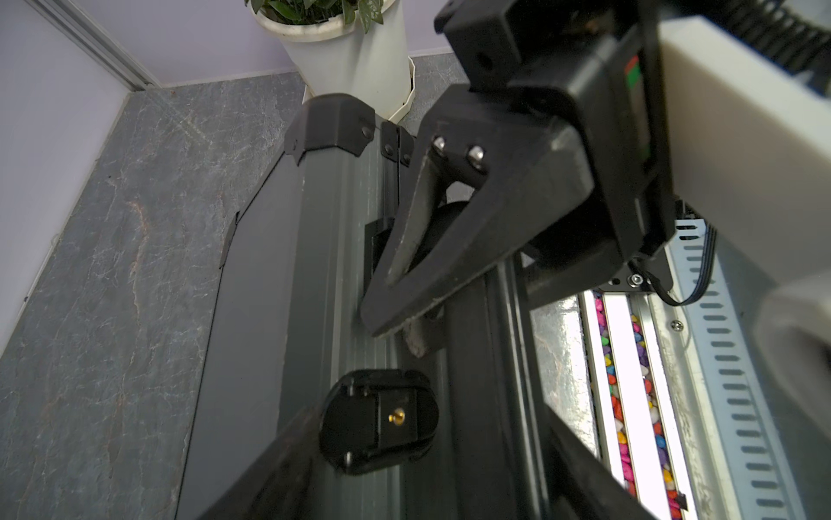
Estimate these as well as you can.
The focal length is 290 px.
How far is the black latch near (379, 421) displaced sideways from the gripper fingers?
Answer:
Best guess: 0.013 metres left.
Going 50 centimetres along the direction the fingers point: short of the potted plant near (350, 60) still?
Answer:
no
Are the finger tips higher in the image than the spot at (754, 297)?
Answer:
No.
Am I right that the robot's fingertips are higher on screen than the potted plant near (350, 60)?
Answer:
No.
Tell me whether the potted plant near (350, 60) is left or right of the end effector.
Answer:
Going by the photo, left.
